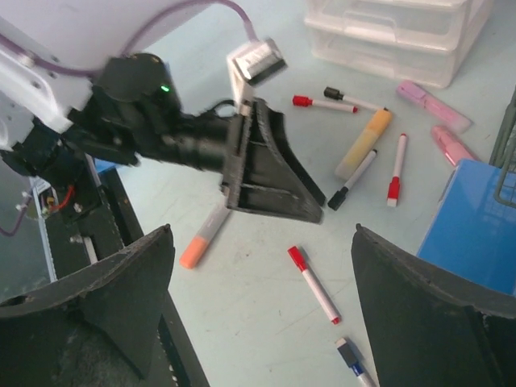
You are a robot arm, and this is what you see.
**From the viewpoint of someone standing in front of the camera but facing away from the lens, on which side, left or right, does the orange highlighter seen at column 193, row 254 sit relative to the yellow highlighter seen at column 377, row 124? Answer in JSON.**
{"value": "left"}

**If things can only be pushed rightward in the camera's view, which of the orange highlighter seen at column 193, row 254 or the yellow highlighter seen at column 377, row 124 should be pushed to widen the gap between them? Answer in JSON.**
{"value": "the yellow highlighter"}

